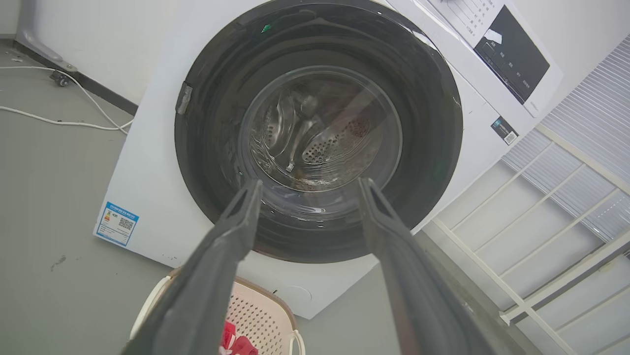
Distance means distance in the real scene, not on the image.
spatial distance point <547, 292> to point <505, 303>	0.274 meters
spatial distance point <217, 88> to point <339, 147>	0.253 meters
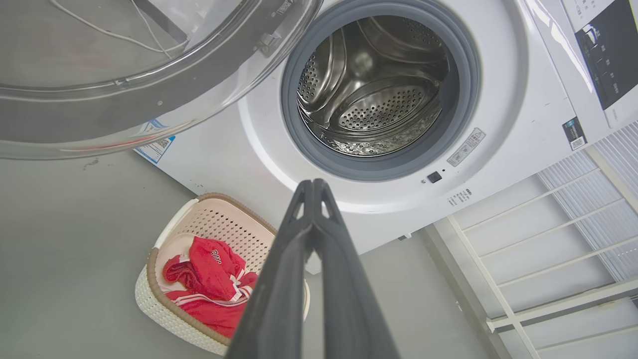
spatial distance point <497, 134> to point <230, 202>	0.539 meters
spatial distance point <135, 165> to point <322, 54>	0.588 meters
